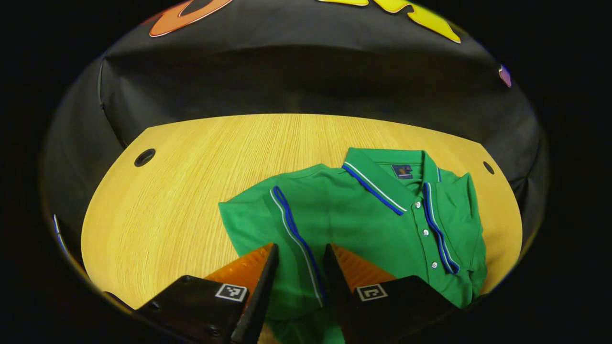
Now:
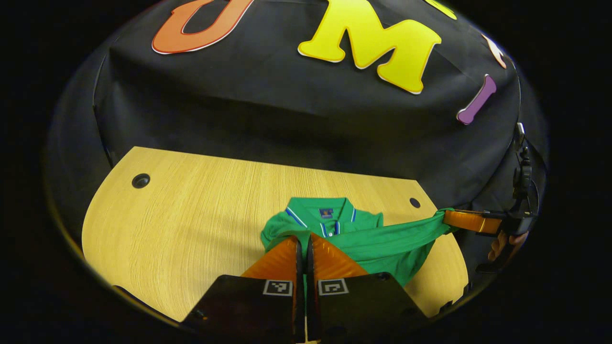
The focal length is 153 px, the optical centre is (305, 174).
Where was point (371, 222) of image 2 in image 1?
[461, 186]
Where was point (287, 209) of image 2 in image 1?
[345, 165]
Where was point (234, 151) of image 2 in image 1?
[260, 102]
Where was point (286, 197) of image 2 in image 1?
[340, 150]
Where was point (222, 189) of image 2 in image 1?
[243, 147]
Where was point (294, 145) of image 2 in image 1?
[340, 85]
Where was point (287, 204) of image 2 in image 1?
[344, 159]
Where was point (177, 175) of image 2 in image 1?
[187, 142]
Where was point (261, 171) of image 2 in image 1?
[300, 121]
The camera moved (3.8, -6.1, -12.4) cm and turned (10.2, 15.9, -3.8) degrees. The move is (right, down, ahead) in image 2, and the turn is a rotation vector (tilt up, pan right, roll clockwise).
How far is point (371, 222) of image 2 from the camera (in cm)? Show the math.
Same point in image 1: (461, 186)
Lens distortion: too large to triangulate
Estimated depth ≈ 34.0 cm
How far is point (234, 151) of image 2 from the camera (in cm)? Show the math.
Same point in image 1: (260, 102)
Lens distortion: too large to triangulate
Estimated depth ≈ 41.1 cm
